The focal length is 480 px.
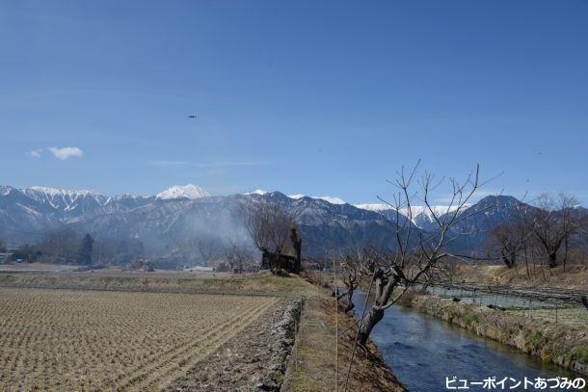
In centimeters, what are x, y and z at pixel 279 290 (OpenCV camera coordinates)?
(-152, 958, 4859)

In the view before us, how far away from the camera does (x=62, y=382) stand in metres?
13.9

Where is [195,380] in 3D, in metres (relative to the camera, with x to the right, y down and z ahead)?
(-2.81, 5.26, 13.63)

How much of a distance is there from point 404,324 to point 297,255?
25.9 meters

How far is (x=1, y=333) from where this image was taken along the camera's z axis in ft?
73.9

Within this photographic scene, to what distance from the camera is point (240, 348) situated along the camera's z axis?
1859cm

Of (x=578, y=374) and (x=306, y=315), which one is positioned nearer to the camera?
(x=578, y=374)

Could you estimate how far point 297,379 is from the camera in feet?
41.1

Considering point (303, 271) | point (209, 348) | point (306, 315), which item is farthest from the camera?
point (303, 271)

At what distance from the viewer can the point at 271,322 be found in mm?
25938

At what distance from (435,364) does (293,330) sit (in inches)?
269

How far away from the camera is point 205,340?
2108 cm

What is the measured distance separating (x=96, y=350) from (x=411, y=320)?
25804mm

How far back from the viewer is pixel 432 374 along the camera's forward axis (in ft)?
66.9

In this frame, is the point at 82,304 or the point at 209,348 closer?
the point at 209,348

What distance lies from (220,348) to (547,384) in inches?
512

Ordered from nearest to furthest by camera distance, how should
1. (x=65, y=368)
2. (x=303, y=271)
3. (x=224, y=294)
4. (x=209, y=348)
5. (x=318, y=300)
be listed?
(x=65, y=368) < (x=209, y=348) < (x=318, y=300) < (x=224, y=294) < (x=303, y=271)

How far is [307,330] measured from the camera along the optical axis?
69.7 ft

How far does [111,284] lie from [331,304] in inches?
1276

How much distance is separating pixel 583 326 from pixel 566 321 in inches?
106

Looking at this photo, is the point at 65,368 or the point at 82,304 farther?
the point at 82,304

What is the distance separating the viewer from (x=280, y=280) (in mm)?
50844

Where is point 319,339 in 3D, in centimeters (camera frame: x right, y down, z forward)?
(100, 562, 1877)
